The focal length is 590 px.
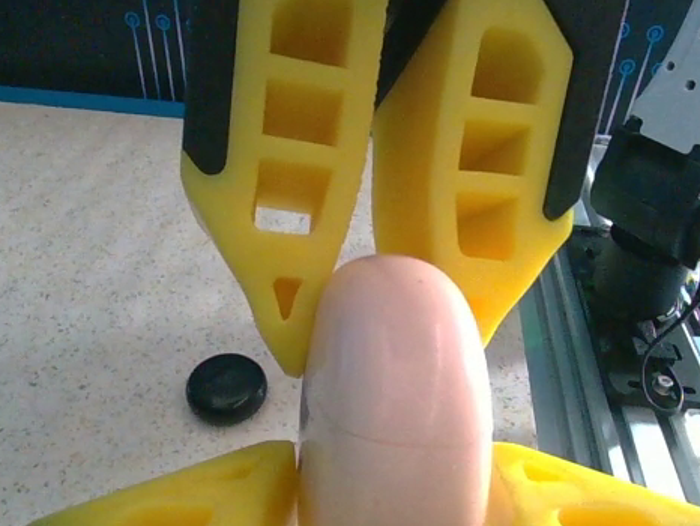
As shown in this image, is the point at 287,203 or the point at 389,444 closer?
the point at 389,444

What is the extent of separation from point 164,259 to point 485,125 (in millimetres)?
434

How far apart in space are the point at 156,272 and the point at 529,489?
0.438m

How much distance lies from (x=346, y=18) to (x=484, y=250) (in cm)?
4.4

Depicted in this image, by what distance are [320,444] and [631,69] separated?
2.274 ft

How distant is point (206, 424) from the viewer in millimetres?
360

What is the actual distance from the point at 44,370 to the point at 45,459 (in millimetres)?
71

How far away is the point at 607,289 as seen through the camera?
1.392 feet

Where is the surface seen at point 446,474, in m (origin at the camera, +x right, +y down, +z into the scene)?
(0.010, 0.022, 0.062)

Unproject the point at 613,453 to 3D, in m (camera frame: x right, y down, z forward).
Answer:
(0.161, 0.116, 0.348)

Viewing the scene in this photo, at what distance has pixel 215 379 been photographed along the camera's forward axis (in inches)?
14.29

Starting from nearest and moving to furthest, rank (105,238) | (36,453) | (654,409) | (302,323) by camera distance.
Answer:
(302,323), (36,453), (654,409), (105,238)

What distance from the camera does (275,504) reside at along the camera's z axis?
0.241 feet

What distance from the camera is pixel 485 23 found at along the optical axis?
0.083m

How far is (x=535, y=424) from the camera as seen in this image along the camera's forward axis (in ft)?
1.193

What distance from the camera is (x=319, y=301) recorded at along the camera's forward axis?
8.3cm

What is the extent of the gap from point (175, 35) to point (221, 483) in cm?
71.3

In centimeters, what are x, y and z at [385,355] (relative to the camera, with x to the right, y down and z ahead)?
(0.4, 1.0, 6.7)

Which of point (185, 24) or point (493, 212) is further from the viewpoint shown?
point (185, 24)

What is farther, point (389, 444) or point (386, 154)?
point (386, 154)

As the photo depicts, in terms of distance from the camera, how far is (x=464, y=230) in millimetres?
105

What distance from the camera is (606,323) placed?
16.68 inches

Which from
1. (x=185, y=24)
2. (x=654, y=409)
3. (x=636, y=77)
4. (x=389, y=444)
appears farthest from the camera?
(x=185, y=24)
